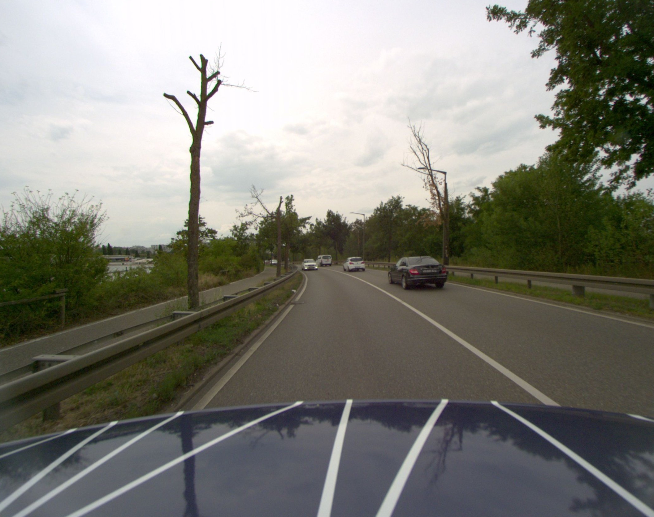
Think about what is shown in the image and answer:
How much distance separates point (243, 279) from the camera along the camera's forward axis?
825 inches

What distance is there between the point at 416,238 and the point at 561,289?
46.9 metres

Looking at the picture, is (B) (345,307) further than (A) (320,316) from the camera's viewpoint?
Yes

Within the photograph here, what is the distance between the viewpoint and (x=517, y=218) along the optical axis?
1926 centimetres

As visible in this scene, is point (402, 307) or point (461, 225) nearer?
point (402, 307)

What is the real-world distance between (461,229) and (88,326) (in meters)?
38.4

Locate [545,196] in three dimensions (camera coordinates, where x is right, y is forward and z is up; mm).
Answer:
(13813, 16556, 3867)

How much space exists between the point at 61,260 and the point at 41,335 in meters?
1.60

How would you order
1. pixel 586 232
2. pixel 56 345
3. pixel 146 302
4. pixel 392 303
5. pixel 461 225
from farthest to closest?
pixel 461 225 → pixel 586 232 → pixel 392 303 → pixel 146 302 → pixel 56 345

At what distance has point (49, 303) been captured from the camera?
20.5 feet

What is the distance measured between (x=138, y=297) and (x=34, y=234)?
3635 millimetres

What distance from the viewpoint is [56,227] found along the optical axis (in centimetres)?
705

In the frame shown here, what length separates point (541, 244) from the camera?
1545 cm

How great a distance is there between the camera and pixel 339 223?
1998 inches

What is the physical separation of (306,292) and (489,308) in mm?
8143

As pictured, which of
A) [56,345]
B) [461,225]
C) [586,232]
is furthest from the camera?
[461,225]

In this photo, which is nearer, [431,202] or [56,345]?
[56,345]

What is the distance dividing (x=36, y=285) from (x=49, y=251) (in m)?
0.84

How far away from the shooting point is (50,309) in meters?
6.31

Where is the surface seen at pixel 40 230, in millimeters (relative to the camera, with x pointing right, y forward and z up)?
(-5456, 5927, 532)

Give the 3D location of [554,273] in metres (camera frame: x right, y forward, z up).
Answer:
(12.62, 14.50, -0.83)

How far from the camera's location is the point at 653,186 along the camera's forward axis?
5.80 metres

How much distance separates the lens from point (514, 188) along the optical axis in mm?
17195
